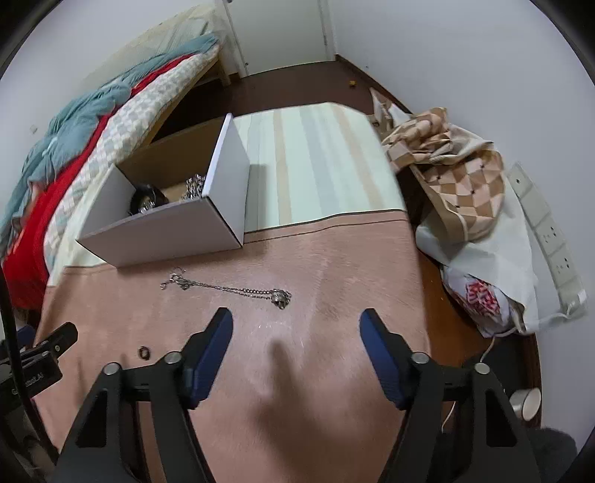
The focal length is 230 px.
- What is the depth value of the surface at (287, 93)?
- 1297mm
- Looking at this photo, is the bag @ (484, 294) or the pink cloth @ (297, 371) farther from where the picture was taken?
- the bag
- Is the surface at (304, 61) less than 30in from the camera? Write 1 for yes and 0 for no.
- 0
